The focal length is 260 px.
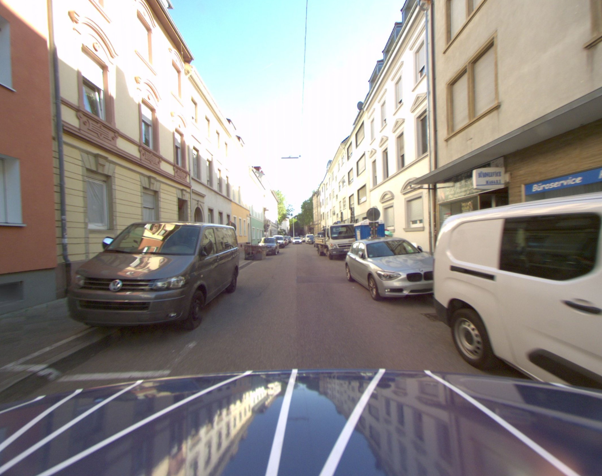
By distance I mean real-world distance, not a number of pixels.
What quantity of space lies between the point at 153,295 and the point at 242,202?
2476cm

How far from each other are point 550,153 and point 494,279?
5.81m

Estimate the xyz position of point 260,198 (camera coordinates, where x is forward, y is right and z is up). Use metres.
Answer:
(42.21, -6.80, 6.52)

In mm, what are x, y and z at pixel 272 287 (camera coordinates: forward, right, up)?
(8557, -976, -1654)

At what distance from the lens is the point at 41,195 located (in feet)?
18.7

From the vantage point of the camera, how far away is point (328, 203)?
2019 inches

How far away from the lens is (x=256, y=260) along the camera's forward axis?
710 inches

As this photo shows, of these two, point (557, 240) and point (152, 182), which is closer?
point (557, 240)

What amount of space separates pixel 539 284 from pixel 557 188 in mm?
4180

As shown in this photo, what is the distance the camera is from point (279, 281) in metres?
9.70

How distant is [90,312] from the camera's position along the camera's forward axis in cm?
351

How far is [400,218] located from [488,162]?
25.6 feet

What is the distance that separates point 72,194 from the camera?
6673mm

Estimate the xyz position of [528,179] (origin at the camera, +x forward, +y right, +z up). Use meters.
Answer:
(6.75, 5.78, 1.49)

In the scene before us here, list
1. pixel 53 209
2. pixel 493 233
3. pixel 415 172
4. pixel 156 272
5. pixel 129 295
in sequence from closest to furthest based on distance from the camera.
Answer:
pixel 493 233 < pixel 129 295 < pixel 156 272 < pixel 53 209 < pixel 415 172

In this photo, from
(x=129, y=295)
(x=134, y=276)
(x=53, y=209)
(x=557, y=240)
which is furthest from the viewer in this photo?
(x=53, y=209)

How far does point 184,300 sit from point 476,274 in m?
3.95

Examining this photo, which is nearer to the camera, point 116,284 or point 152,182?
point 116,284

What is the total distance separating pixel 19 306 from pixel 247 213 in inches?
1015

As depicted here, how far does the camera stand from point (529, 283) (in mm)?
3372

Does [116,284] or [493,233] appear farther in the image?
[116,284]

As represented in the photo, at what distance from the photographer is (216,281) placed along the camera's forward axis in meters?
5.51

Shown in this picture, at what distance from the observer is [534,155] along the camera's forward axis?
6.57m
